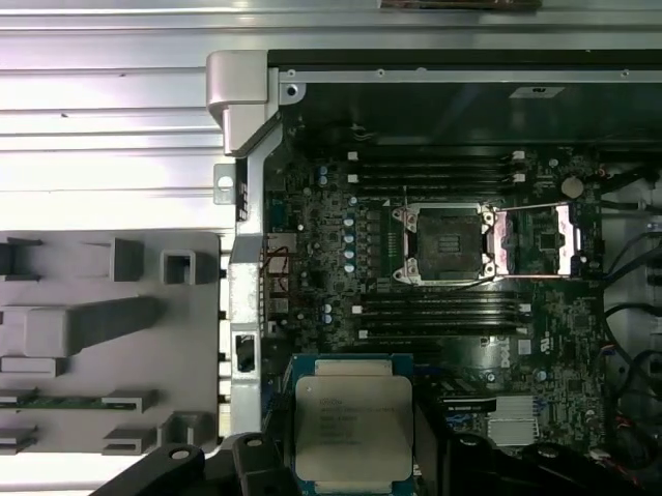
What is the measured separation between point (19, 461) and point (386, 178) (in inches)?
17.18

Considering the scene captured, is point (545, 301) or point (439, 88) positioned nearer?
point (439, 88)

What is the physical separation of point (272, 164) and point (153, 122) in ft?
0.64

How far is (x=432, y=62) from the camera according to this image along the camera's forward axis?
9.06 inches

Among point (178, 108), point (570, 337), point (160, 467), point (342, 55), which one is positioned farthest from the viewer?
point (178, 108)

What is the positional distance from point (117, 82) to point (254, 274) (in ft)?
0.99

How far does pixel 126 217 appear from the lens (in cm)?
39.3

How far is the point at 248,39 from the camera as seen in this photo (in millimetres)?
404

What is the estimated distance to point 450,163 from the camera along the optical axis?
378 millimetres

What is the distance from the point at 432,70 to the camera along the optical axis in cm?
23.0

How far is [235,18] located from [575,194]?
366mm

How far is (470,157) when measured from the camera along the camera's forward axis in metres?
0.38

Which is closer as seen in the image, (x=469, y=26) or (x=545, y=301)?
(x=545, y=301)

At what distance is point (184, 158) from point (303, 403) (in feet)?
1.04

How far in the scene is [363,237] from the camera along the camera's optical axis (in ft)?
1.23

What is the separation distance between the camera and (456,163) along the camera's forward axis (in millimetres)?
378

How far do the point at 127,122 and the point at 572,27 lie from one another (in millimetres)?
449

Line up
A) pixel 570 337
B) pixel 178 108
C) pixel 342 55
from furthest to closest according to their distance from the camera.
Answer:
1. pixel 178 108
2. pixel 570 337
3. pixel 342 55

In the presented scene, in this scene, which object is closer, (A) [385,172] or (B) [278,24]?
(A) [385,172]

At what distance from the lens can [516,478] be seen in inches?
3.85

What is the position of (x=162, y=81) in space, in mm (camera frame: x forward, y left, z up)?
(401, 166, 164)

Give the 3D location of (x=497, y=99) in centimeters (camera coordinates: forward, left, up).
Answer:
(26.7, -10.9, 9.7)

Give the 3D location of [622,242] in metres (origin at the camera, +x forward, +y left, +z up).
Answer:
(0.389, -0.279, 0.005)
